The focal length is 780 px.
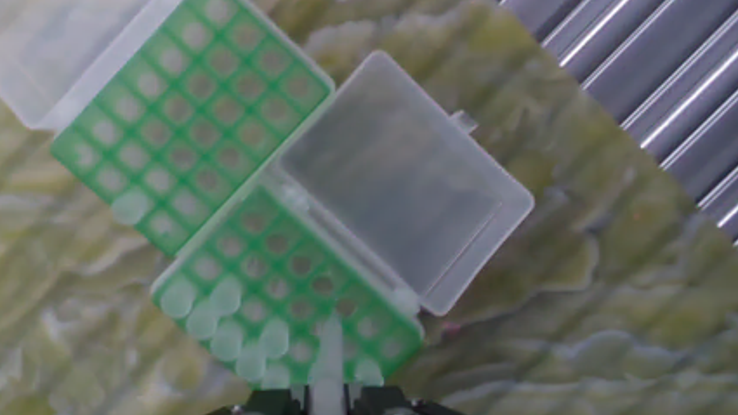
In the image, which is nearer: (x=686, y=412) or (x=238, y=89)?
(x=238, y=89)

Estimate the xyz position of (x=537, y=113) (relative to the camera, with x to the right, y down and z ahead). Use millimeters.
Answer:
(114, -63, 533)

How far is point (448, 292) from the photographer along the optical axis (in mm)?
443

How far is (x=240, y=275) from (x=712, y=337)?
0.36 metres

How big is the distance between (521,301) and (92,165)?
0.31 m

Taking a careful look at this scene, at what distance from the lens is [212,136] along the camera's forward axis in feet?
1.28

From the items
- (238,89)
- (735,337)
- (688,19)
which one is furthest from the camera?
(735,337)

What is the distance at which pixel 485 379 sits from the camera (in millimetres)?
575

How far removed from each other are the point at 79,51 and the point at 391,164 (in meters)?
0.22

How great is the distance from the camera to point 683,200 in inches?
21.72

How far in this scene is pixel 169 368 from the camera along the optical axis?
0.56 metres

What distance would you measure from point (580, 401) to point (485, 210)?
6.36 inches

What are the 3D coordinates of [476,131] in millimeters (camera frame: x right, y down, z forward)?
(73, -52, 533)

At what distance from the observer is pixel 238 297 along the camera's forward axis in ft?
1.33

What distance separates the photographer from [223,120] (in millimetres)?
390

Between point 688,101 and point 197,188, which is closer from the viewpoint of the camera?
point 197,188

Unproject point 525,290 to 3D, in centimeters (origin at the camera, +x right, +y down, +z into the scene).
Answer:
(11.0, 5.9, 56.1)

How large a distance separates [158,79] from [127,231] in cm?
18.6

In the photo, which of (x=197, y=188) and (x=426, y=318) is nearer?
(x=197, y=188)

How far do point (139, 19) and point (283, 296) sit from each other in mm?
158

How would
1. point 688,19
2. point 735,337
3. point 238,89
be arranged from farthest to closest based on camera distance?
point 735,337 → point 688,19 → point 238,89

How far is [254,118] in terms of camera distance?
391 mm

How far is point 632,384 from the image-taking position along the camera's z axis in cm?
58.1
